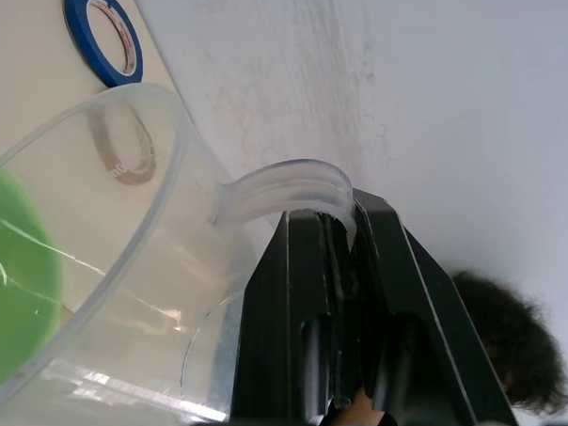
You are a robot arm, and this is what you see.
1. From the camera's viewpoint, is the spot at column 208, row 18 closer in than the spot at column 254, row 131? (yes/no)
yes
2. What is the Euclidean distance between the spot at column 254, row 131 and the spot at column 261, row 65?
12.0 centimetres
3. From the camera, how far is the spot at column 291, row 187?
8.1 centimetres
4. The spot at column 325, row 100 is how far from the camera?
59.8 centimetres
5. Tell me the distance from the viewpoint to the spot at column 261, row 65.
56.4 centimetres
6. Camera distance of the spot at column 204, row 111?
62.4 centimetres
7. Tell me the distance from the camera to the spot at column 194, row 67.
57.0 centimetres
